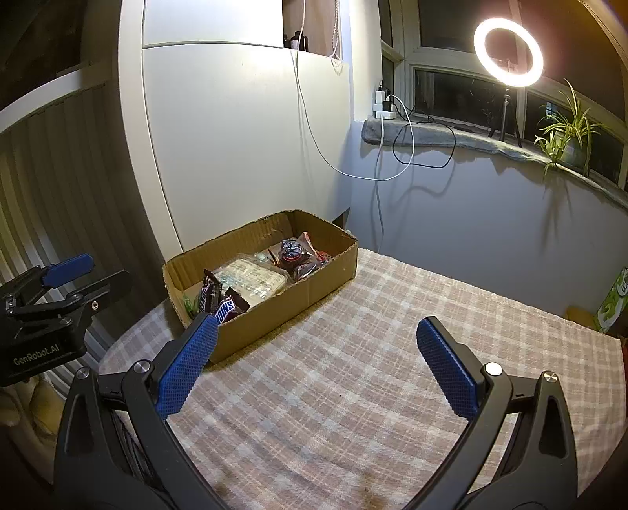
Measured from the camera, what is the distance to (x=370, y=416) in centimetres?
19.5

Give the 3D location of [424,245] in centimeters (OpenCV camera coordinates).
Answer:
(38.1, -1.1, 78.5)

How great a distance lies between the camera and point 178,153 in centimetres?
30.6

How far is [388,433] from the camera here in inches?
6.95

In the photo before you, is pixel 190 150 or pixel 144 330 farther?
pixel 190 150

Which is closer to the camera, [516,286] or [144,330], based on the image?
[144,330]

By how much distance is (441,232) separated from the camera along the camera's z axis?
28.62 inches

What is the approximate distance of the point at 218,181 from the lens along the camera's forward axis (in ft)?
1.29

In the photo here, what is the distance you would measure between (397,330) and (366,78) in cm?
82.8

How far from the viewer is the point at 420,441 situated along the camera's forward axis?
162 millimetres

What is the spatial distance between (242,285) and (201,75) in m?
0.34

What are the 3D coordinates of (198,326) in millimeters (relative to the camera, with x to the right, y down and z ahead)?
(-48, 32, 88)

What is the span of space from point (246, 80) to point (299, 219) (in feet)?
0.95

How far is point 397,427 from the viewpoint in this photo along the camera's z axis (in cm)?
18.0

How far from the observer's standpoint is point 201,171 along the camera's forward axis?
35.5cm

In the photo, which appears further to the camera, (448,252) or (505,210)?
(448,252)

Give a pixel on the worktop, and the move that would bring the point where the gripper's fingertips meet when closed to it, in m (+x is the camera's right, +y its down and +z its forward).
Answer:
(353, 353), offset (0.044, 0.086, 0.134)

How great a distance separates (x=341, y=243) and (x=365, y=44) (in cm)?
77.6
